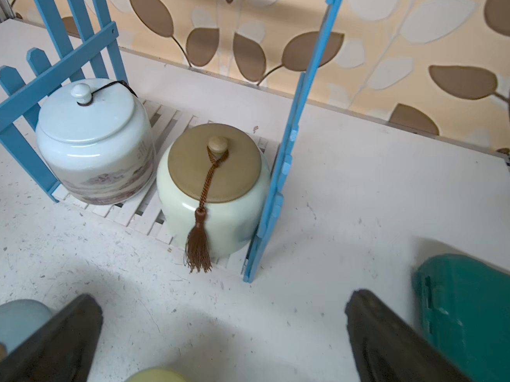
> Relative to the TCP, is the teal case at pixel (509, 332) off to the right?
Yes
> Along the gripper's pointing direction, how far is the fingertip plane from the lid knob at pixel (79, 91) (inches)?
8.4 in
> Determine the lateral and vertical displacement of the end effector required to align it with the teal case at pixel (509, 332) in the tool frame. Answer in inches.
11.3 in to the right; 6.7 in down
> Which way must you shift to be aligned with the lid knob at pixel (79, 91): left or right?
Left
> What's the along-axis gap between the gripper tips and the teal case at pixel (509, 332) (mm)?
100 mm
